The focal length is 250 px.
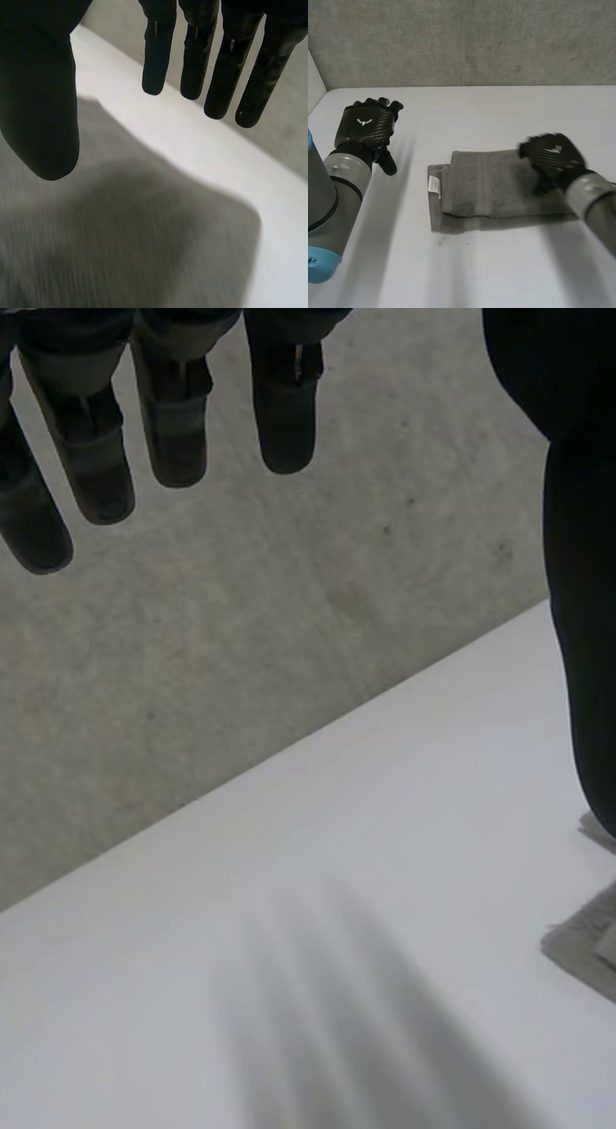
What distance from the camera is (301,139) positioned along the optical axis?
0.587m

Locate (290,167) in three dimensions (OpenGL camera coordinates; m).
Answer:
(0.332, -0.034, -0.610)

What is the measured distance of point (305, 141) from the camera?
22.93 inches

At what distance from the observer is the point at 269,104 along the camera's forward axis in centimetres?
61.2

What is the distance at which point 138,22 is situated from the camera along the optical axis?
2.549ft

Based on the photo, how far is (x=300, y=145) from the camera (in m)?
0.591

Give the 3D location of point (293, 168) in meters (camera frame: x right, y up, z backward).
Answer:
(0.338, -0.035, -0.607)

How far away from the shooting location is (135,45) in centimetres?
79.6

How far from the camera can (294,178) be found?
0.576 meters

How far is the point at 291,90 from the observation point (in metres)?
0.581

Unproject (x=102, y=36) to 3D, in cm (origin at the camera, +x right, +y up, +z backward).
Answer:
(-17.4, 40.3, -85.9)

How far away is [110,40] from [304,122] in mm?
641

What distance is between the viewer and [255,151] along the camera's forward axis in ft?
2.007
